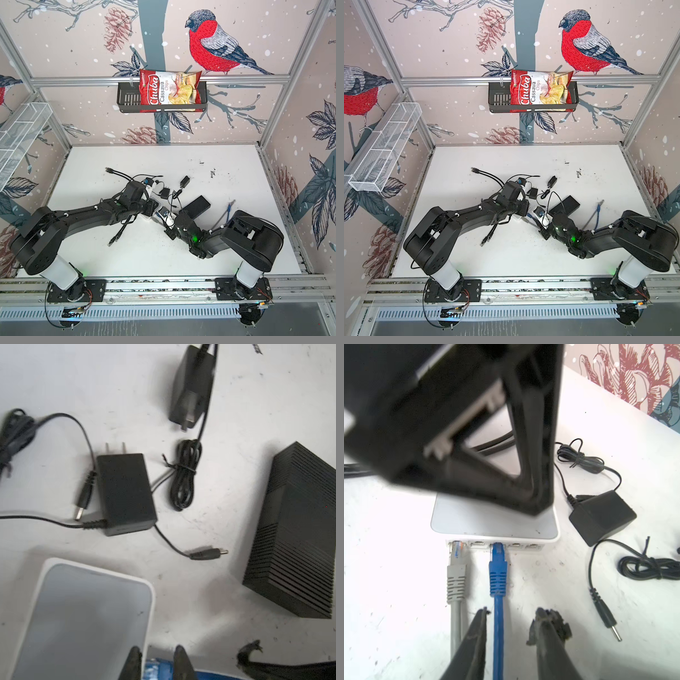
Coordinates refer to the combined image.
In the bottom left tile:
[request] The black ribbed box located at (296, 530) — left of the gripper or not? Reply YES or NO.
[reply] NO
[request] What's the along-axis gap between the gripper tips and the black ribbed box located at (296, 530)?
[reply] Roughly 10.1 cm ahead of the tips.
